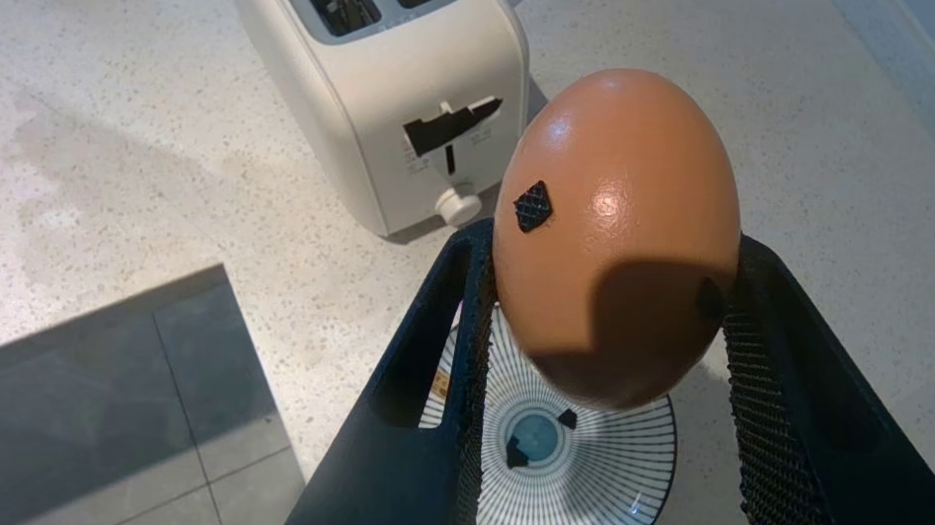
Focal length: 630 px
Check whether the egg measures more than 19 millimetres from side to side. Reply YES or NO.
YES
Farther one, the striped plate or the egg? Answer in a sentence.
From the camera's viewpoint, the farther of the striped plate and the egg is the striped plate.
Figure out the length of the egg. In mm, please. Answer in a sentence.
The physical length of the egg comes to roughly 58 millimetres.
